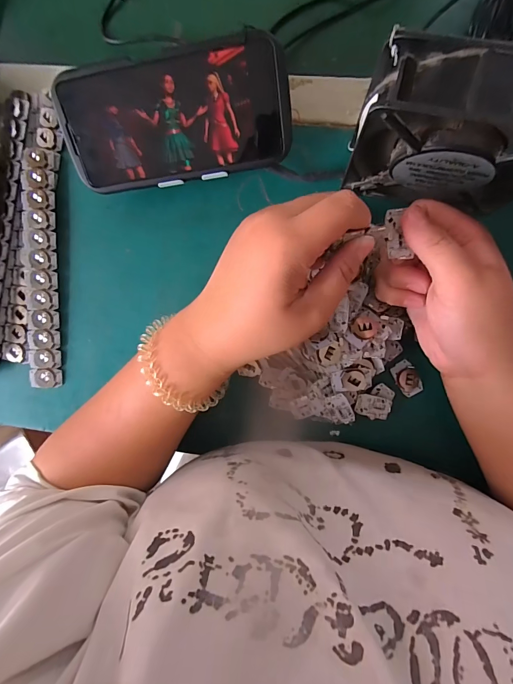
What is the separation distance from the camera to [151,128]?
0.26 metres

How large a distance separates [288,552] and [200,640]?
0.181ft

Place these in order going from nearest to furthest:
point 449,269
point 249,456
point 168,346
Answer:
1. point 449,269
2. point 168,346
3. point 249,456

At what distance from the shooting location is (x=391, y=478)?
0.806ft

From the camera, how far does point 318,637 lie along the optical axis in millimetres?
159

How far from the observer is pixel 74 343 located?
12.66 inches

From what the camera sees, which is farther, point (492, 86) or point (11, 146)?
point (11, 146)

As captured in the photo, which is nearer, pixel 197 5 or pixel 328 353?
pixel 328 353

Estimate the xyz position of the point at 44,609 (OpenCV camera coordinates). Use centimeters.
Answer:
(-9.1, 11.5, 14.8)

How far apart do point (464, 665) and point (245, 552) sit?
104 mm

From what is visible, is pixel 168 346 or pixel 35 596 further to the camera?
pixel 168 346

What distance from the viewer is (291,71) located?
0.29 metres

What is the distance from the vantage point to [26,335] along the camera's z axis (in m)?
0.32

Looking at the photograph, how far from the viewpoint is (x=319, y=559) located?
17.6 centimetres

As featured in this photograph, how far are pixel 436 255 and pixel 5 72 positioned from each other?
1.299 feet

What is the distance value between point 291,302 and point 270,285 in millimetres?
16

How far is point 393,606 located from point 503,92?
26.2cm

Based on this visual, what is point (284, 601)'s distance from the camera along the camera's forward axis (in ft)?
0.55

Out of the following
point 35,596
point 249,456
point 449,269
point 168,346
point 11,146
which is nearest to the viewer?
point 35,596

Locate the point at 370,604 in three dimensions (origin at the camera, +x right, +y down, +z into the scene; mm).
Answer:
(58, 134, 178)

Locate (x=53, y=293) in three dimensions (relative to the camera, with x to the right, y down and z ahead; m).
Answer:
(-0.188, -0.045, 0.316)

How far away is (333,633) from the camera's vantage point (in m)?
0.16

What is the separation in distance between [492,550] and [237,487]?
142 millimetres
